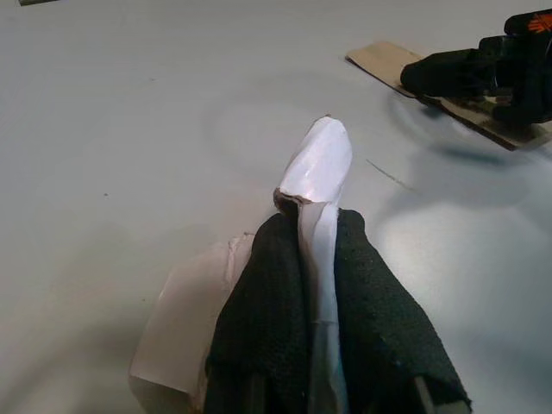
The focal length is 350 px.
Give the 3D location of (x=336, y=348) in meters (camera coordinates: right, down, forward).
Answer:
(0.010, 0.024, 0.060)

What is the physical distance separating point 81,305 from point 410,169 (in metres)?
0.181

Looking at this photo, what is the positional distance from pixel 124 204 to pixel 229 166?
6.0 centimetres

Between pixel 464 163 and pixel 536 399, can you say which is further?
pixel 464 163

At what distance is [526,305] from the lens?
0.472 feet

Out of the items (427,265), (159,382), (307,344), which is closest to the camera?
(307,344)

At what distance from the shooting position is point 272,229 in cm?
7.8

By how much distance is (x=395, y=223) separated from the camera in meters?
0.175

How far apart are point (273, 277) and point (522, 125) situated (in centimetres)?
24.9

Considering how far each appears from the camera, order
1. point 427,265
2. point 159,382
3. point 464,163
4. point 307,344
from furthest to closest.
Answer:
point 464,163, point 427,265, point 159,382, point 307,344

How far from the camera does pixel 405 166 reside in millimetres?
209

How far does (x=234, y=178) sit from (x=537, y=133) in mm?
204

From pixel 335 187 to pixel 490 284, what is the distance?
0.100 meters

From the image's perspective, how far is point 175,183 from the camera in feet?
0.624

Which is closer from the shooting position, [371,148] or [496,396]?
[496,396]

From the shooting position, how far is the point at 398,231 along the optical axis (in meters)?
0.172

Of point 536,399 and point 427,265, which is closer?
point 536,399

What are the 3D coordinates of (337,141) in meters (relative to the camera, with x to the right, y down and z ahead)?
(0.018, -0.020, 0.107)

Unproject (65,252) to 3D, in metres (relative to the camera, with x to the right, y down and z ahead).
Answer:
(-0.094, 0.019, 0.155)

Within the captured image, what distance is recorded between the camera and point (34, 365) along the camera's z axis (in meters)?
0.121

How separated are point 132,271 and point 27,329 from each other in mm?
41

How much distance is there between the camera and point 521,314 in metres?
0.141

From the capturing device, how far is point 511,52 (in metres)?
0.206
